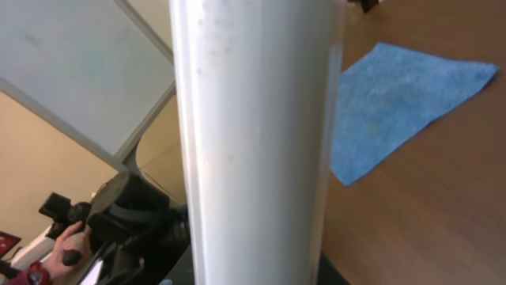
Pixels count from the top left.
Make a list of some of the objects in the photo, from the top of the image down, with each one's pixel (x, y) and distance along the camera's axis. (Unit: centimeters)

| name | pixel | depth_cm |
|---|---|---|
| whiteboard | [87, 69] | 130.8 |
| blue cloth | [393, 93] | 52.1 |

